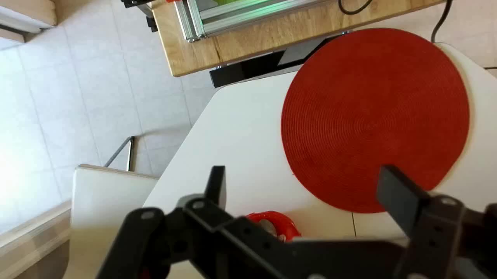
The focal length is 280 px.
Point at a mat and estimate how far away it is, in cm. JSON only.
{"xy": [373, 120], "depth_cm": 56.6}
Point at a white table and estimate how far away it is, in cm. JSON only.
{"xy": [252, 124], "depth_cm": 58.0}
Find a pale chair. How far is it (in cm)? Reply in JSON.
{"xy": [112, 190], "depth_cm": 82.4}
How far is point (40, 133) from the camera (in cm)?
141.4
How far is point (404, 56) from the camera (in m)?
0.545
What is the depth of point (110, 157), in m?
1.342
